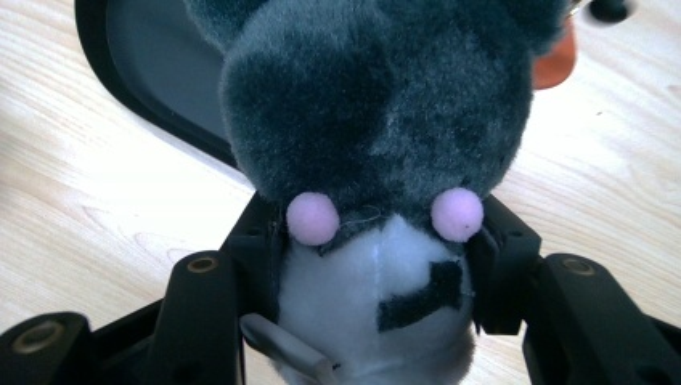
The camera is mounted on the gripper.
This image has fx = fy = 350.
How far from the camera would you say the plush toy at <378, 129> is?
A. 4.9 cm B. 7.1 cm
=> B
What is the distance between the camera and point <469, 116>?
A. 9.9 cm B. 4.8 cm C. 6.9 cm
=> C
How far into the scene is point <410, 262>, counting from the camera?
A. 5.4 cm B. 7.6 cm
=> B
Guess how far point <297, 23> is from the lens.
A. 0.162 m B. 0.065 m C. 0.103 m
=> B
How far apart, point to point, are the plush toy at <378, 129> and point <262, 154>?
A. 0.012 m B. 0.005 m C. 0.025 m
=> C
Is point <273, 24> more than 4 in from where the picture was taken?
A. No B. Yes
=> A
